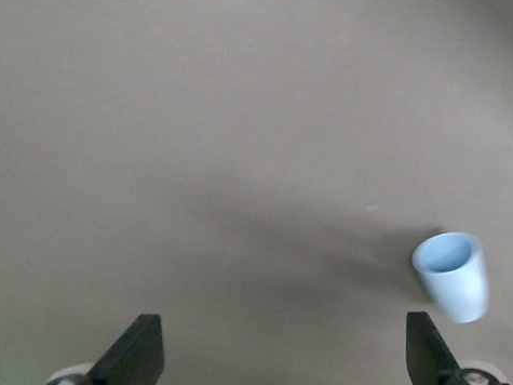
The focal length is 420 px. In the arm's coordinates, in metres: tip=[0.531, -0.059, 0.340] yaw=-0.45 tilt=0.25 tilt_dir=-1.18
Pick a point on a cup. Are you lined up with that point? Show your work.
Cup: at (453, 277)
Where the gripper would land: (247, 163)
Error right in the picture ≈ 0.239 m
Error up in the picture ≈ -0.145 m
Picture right, in the arm's axes = (cos(yaw), sin(yaw)) = (cos(-0.45), sin(-0.45)) = (0.900, -0.435)
Picture up, in the arm's axes = (-sin(yaw), cos(yaw)) = (0.435, 0.900)
Move = error right × picture right + error up × picture up = 0.239 × (0.900, -0.435) + (-0.145) × (0.435, 0.900) = (0.152, -0.234) m
Target = tip + move = (0.531, -0.059) + (0.152, -0.234) = (0.683, -0.293) m
Length of the move = √(0.152² + (-0.234)²) = 0.279 m
Lined up (within 0.02 m)? 0.279 ≥ 0.02, so no
